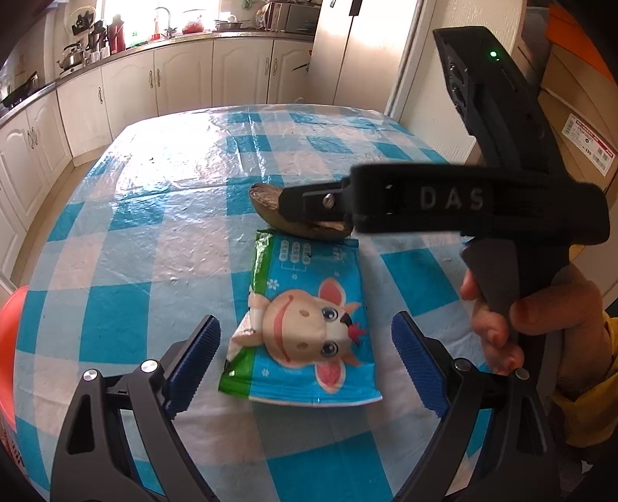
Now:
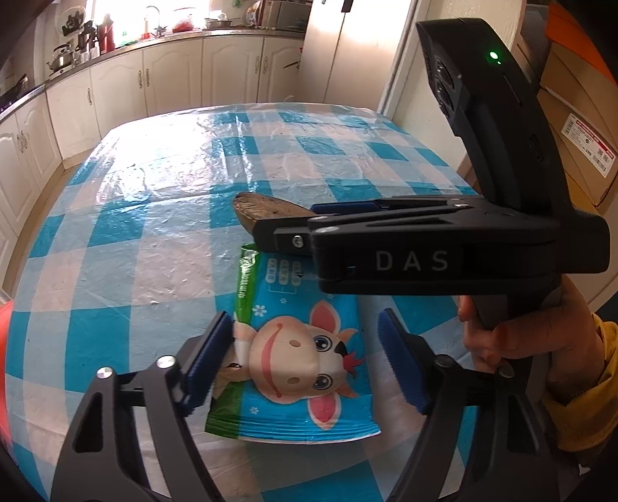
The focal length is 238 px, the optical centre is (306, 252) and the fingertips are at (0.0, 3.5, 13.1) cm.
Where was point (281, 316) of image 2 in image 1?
[292, 289]
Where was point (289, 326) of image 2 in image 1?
[299, 298]
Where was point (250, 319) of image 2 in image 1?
[264, 291]
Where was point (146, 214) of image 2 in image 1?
[166, 202]
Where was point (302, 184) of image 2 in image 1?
[312, 178]
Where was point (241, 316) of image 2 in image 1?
[256, 287]
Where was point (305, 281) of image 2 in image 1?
[315, 260]
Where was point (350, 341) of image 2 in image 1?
[354, 313]
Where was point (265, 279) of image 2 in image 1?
[278, 258]
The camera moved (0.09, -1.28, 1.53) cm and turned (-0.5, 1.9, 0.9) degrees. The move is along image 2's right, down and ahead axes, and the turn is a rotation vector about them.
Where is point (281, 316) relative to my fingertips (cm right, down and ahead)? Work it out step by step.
Same point in image 1: (292, 289)
Lens distortion: small
With the camera's turn undone = (292, 289) rotated by (0.5, -1.9, -0.9) degrees = (285, 287)
Shift in y = 287 - 316 = -29 px
Pixels from centre = 287 - 252 = 35 px
Depth = (focal length * move down - pixels from centre * move ahead) / shift = (238 * (-1.28) - 35 * 1.53) / (-29) = (-304.64 - 53.55) / (-29) = -358.19 / (-29) = 12.4 cm
Right of the camera = (x - centre x) * depth / focal length = (281 - 306) * 12.4 / 238 = -1.3 cm
Down from the camera = (y - centre y) * depth / focal length = (316 - 252) * 12.4 / 238 = 3.3 cm
From the fingertips = (right, down, depth) - fingertips = (-1.3, 3.3, 12.4) - (0.0, 3.5, 13.1) = (-1.3, -0.2, -0.7) cm
Is that point where the fingertips would close? yes
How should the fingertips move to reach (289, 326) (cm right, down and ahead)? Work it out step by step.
Same point in image 1: (299, 298)
Lens distortion: small
With the camera's turn undone = (299, 298) rotated by (0.5, -1.9, -0.9) degrees = (292, 296)
Shift in y = 296 - 326 = -30 px
Pixels from centre = 296 - 252 = 44 px
Depth = (focal length * move down - pixels from centre * move ahead) / shift = (238 * (-1.28) - 44 * 1.53) / (-30) = (-304.64 - 67.32) / (-30) = -371.96 / (-30) = 12.4 cm
Right of the camera = (x - centre x) * depth / focal length = (289 - 306) * 12.4 / 238 = -0.9 cm
Down from the camera = (y - centre y) * depth / focal length = (326 - 252) * 12.4 / 238 = 3.9 cm
From the fingertips = (right, down, depth) - fingertips = (-0.9, 3.9, 12.4) - (0.0, 3.5, 13.1) = (-0.9, 0.4, -0.7) cm
Is that point where the fingertips would close? yes
